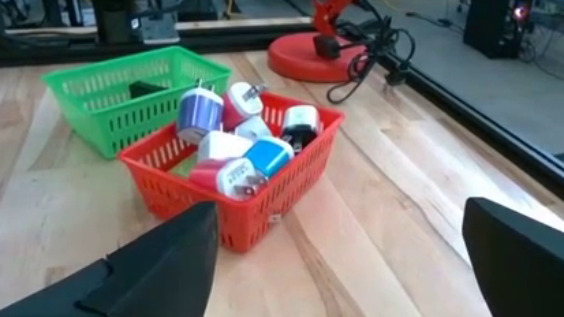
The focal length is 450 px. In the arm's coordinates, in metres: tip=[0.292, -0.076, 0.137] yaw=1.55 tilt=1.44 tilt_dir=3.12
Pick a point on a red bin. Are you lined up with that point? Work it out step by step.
Red bin: pixel (242, 226)
Where the gripper would land if lowered vertically: below the picture
Gap right in the picture: about -0.056 m
Gap up in the picture: about 0.143 m
Picture right, in the arm's axes = (cos(yaw), sin(yaw)) = (cos(1.55), sin(1.55)) = (0.021, 1.000)
Picture up, in the arm's axes = (-sin(yaw), cos(yaw)) = (-1.000, 0.021)
Move = gap right * picture right + gap up * picture up = -0.056 * (0.021, 1.000) + 0.143 * (-1.000, 0.021) = (-0.144, -0.053) m
Goal = tip + move = (0.292, -0.076) + (-0.144, -0.053) = (0.148, -0.129) m
Length of the move = sqrt((-0.144)^2 + (-0.053)^2) = 0.153 m
Lined up (within 0.02 m)? 0.153 >= 0.02, so no
